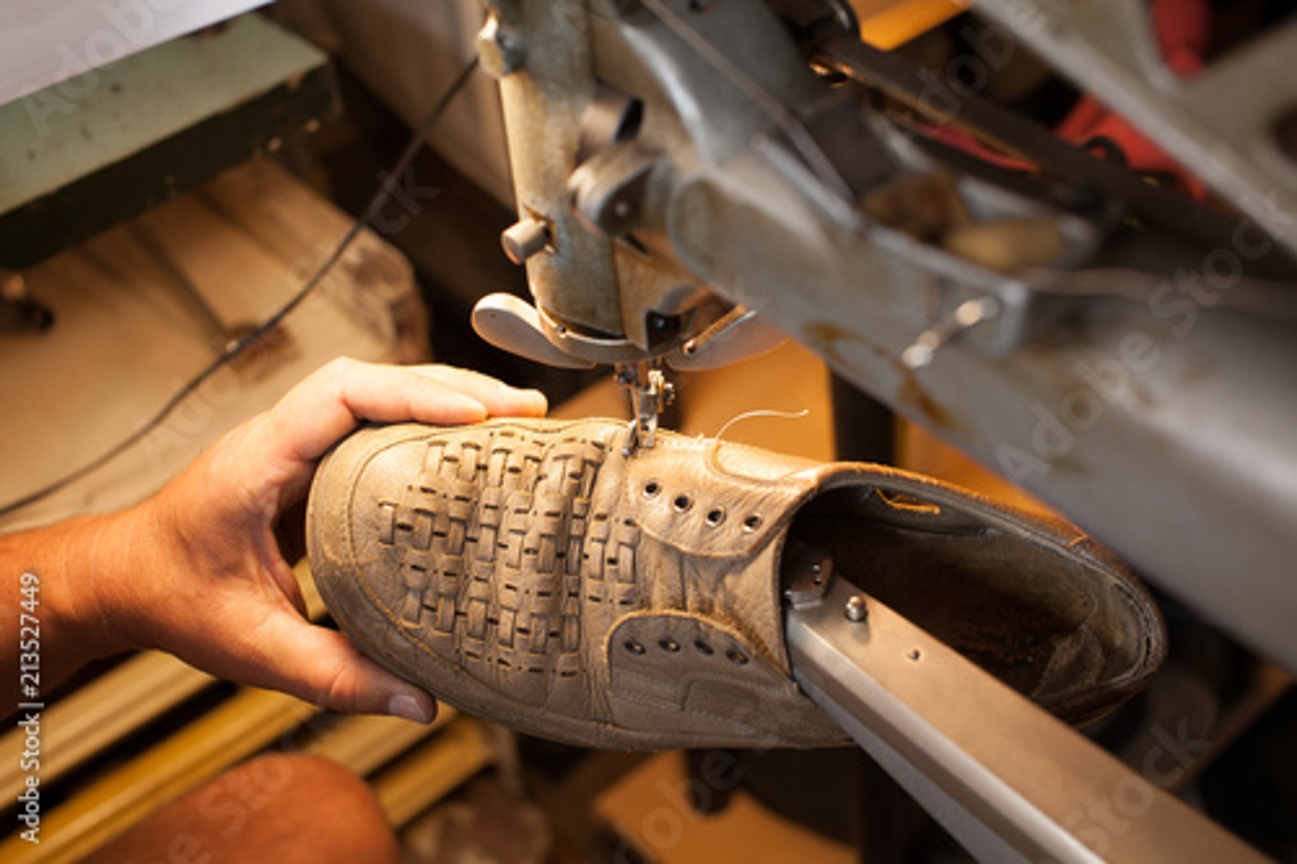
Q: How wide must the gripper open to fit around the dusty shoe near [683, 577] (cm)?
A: 10.2 cm.
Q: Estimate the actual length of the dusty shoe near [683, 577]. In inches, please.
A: 11.2 in.
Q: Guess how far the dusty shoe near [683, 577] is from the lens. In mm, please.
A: 604 mm.
